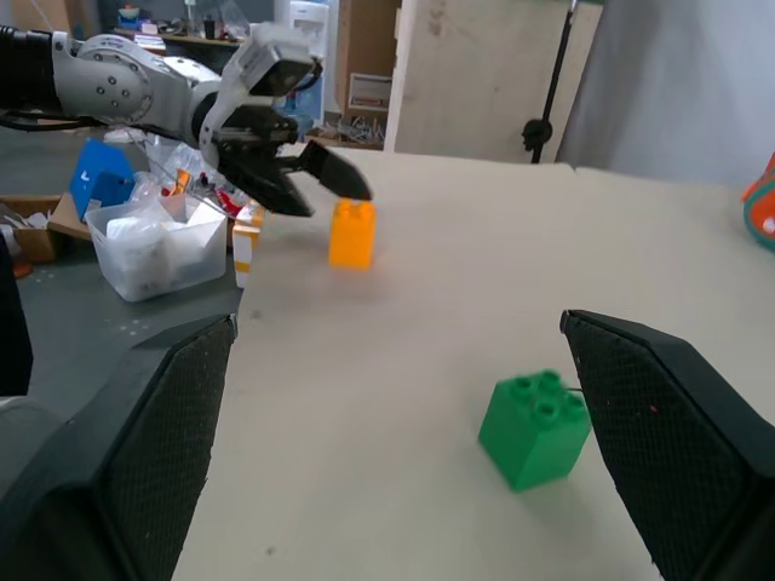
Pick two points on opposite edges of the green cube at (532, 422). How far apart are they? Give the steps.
Actual size ≈ 5.1 cm
Endpoints: (517, 376), (551, 480)
Size in the image = √((551 - 517)² + (480 - 376)²) = 109 px
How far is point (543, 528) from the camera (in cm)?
20.1
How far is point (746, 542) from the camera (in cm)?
5.8
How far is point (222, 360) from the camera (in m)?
0.10
